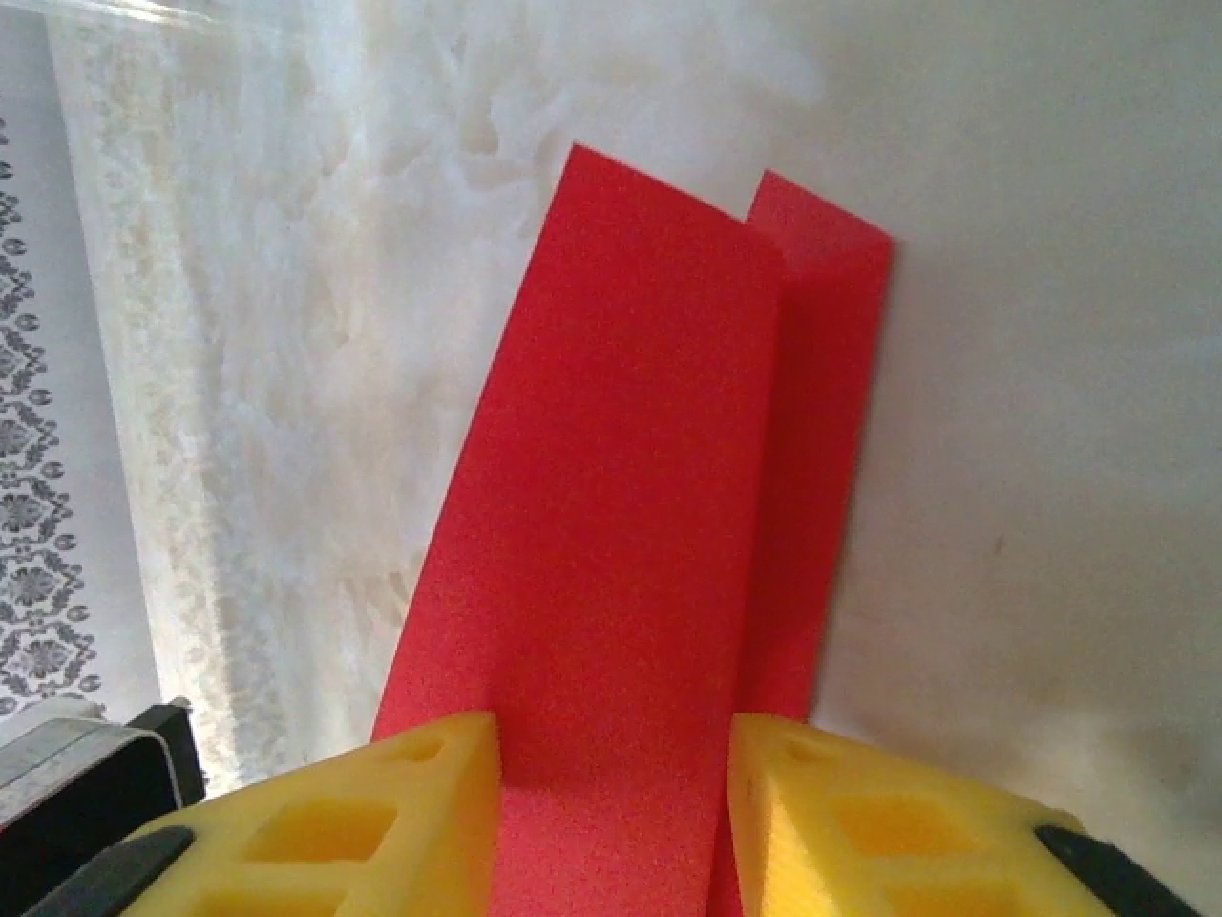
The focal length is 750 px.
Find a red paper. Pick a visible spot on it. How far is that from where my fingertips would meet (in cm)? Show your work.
Where the fingertips would meet: at (616, 750), depth ~ 9.3 cm
Red paper: at (579, 602), depth ~ 9.0 cm
Ahead = object depth - fingertip depth = 9.0 - 9.3 = -0.3 cm
Right of the fingertips ~ -0.4 cm
Down from the fingertips ~ -1.9 cm
Straight-line distance = sqrt(ahead**2 + right**2 + down**2) = sqrt((-0.3)**2 + (-0.4)**2 + (-1.9)**2) = 2.0 cm
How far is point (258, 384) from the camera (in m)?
0.273
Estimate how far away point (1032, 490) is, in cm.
7.6
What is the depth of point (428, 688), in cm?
9.3
